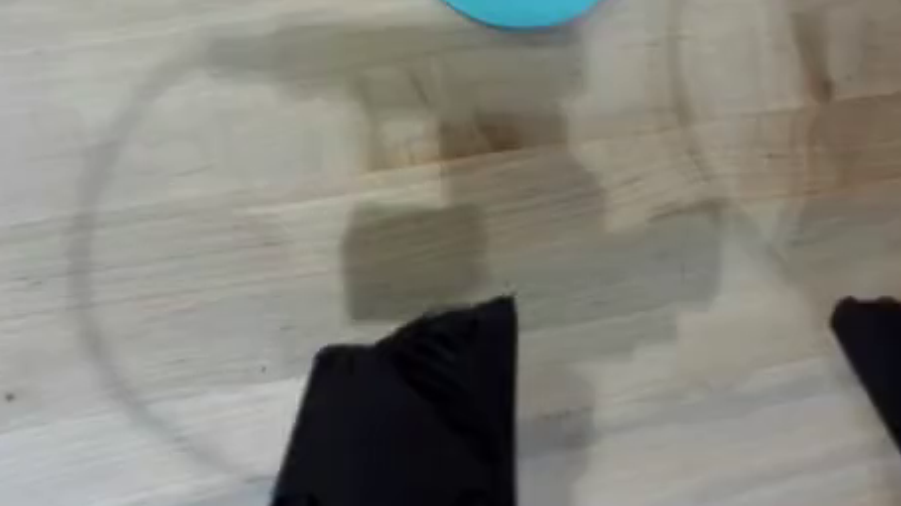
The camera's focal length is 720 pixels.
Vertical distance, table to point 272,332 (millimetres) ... 0
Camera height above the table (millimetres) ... 347
